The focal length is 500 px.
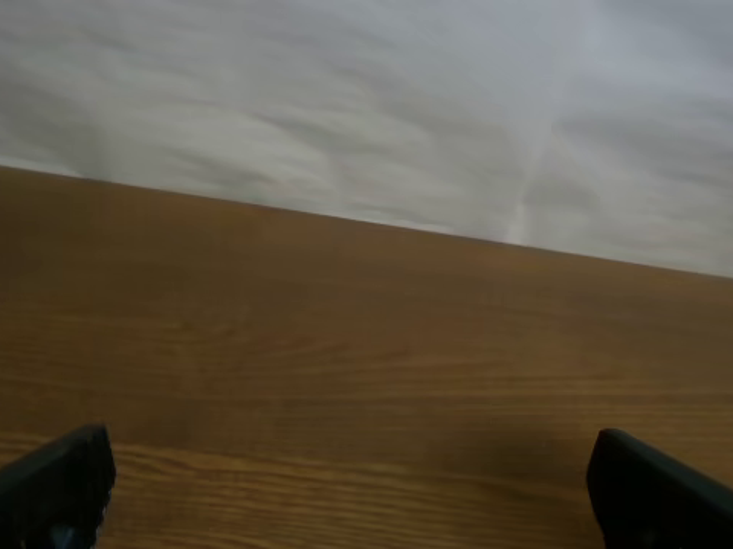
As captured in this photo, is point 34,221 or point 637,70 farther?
point 637,70

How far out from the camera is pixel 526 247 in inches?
26.46

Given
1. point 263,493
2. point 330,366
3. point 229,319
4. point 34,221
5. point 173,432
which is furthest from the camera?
point 34,221

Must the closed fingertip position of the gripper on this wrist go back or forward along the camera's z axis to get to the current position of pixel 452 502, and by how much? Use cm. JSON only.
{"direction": "forward", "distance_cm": 20.5}

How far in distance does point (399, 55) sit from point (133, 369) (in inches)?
16.98

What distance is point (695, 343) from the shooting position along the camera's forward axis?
53.4cm

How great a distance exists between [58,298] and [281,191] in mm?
302

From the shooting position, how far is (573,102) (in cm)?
59.1

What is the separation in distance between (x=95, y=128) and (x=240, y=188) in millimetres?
184

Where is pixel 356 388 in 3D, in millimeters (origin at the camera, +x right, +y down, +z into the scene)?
(-8, 86, 373)

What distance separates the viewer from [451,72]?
56.9 centimetres

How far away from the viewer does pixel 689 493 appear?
0.236 feet

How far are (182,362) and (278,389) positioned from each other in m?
0.07

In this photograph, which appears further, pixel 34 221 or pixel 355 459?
pixel 34 221

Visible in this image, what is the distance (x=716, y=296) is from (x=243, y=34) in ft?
2.19

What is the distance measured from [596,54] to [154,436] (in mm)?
589

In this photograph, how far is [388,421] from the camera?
350 mm

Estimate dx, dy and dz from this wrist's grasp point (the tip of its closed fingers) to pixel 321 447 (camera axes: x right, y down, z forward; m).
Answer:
(-0.025, 0.076, 0.221)

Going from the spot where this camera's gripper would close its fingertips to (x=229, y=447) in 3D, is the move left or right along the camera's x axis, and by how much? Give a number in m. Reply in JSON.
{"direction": "left", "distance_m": 0.081}

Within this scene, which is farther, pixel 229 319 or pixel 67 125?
pixel 67 125

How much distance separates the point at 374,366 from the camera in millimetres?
399

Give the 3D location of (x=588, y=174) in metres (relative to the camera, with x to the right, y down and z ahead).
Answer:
(0.280, -0.126, 0.634)

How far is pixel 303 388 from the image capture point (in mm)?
362

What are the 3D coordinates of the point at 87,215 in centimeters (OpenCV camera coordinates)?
(-30.1, -6.3, 51.9)

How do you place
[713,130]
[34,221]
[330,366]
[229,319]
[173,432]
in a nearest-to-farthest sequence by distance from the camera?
[173,432] < [330,366] < [229,319] < [34,221] < [713,130]

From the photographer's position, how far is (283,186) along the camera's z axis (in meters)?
0.62

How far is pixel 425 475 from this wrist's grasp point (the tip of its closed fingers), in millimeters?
240
